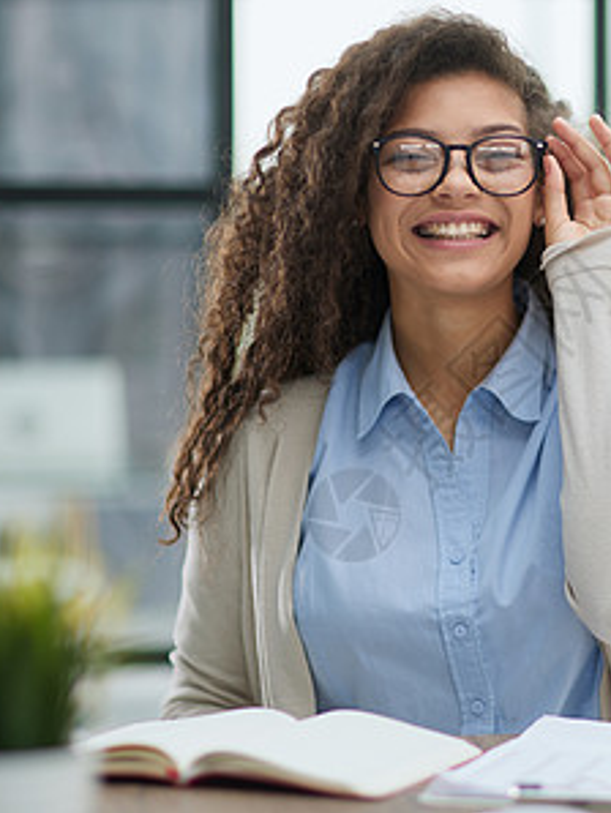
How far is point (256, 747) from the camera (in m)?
1.931
